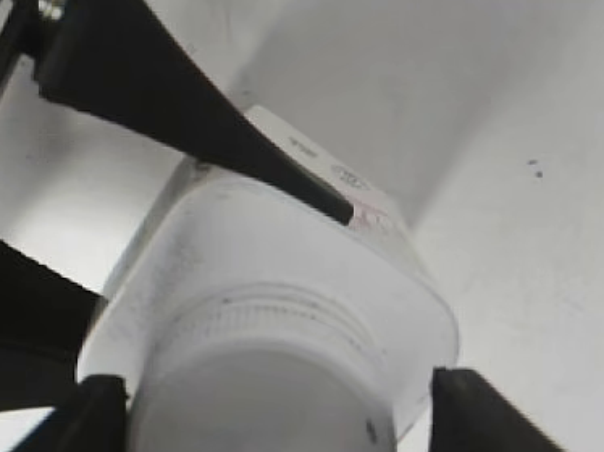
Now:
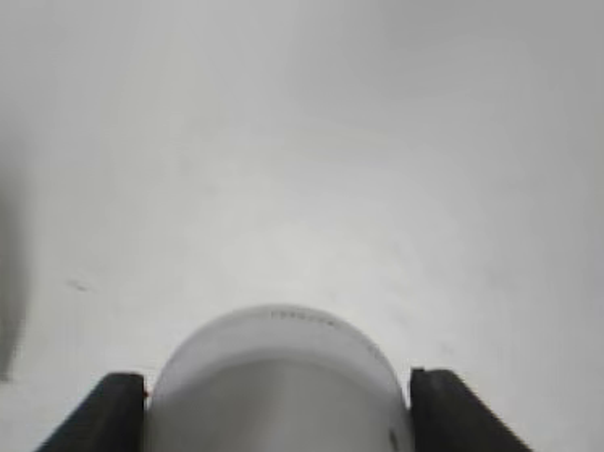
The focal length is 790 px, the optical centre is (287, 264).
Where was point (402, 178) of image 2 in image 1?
out of view
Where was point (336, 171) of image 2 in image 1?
out of view
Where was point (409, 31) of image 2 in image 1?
out of view
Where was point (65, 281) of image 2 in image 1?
[551, 171]
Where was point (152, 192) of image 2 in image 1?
out of view
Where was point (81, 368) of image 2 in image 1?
[510, 282]
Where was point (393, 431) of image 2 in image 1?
moved
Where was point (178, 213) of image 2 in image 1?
out of view
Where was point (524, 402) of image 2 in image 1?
out of view
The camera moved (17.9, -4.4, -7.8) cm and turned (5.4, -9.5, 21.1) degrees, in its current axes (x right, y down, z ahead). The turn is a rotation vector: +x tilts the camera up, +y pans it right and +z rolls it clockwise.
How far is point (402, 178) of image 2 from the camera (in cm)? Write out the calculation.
Match in image 1: out of view, so can't triangulate
Estimated depth ≈ 26.7 cm
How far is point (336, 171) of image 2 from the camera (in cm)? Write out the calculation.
Match in image 1: out of view, so can't triangulate
Estimated depth ≈ 26.9 cm
